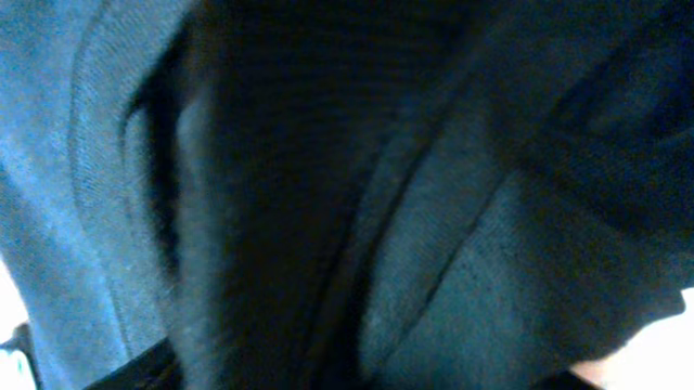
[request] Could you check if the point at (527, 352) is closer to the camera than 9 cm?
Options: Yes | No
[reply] Yes
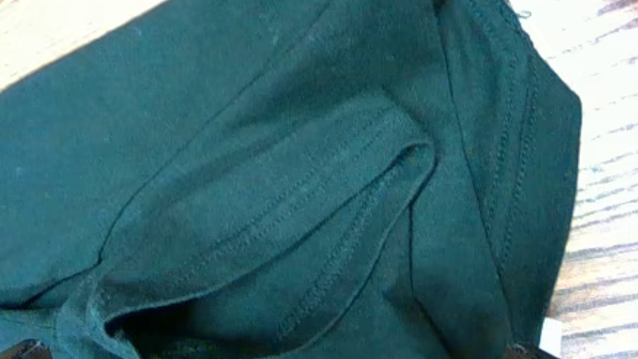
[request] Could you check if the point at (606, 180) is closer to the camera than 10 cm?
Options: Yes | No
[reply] No
